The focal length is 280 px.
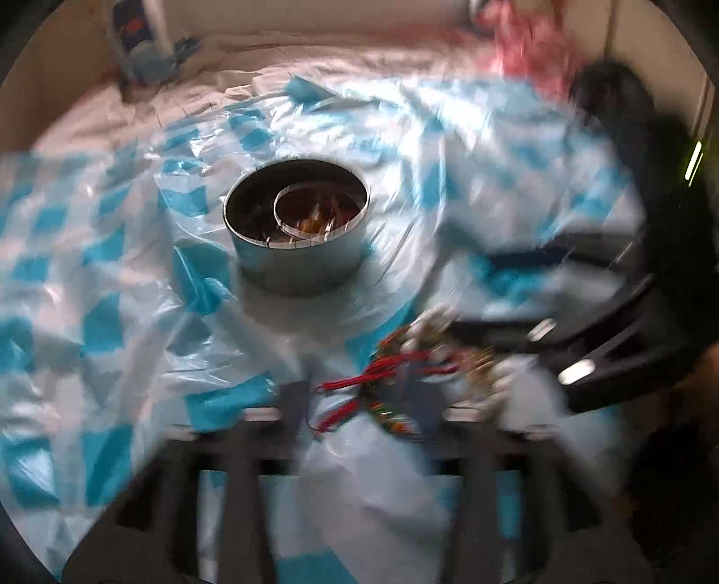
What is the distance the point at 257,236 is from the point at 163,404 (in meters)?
0.128

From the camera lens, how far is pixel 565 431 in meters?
0.110

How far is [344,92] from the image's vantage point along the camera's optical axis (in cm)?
39.7

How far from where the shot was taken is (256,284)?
17.9 centimetres

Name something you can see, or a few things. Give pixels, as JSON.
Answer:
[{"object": "blue-and-white package", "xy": [144, 45]}]

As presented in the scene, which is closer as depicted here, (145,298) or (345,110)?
(145,298)

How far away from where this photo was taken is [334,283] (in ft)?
0.614

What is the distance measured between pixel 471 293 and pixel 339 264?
9.2cm

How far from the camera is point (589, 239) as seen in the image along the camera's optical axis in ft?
0.403

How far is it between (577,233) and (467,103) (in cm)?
40.2

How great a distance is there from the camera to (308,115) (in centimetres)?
36.0

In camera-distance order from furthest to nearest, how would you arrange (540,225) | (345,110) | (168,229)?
1. (345,110)
2. (540,225)
3. (168,229)

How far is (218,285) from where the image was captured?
0.174 metres

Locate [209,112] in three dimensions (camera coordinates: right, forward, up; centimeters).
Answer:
(-27.6, 38.1, 33.5)

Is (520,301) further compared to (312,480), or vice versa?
(520,301)

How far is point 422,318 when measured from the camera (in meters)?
0.160

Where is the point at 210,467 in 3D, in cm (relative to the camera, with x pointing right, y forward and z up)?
(-4.4, 6.3, -5.3)

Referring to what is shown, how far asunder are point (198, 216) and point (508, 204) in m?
0.283
